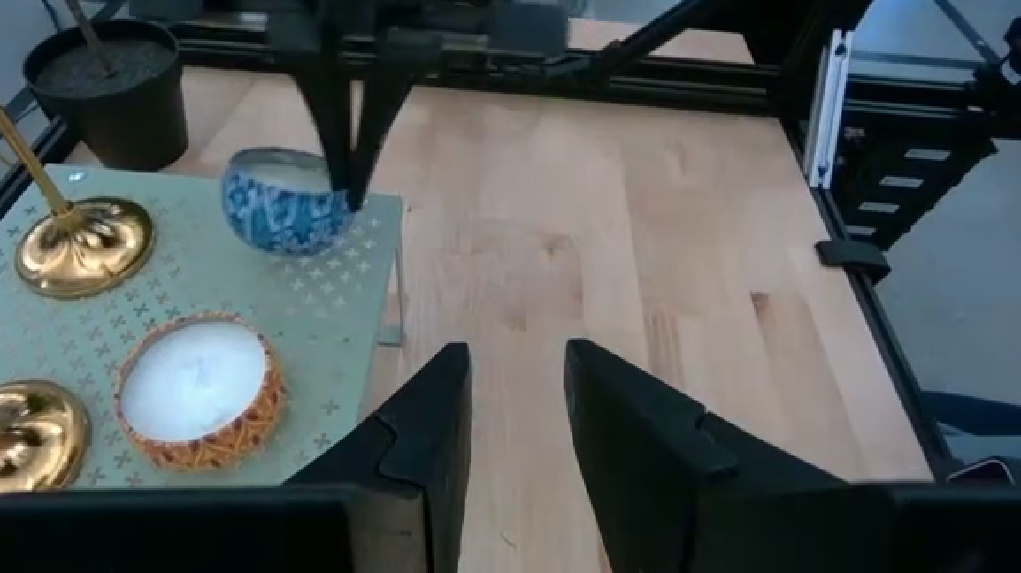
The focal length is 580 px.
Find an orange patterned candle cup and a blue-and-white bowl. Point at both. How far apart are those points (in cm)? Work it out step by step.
Orange patterned candle cup: pixel (200, 386), depth: about 22.1 cm
Blue-and-white bowl: pixel (287, 213), depth: about 25.3 cm
Offset across the image: about 7.4 cm
Depth offset = 25.3 - 22.1 = 3.2 cm
Total distance = sqrt(offset across the image^2 + depth offset^2) = sqrt(7.4^2 + 3.2^2) = 8.1 cm
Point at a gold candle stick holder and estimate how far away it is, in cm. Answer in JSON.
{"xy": [87, 246], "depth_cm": 28.5}
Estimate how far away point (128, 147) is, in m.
0.49
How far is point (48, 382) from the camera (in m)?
0.25
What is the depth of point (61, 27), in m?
2.19
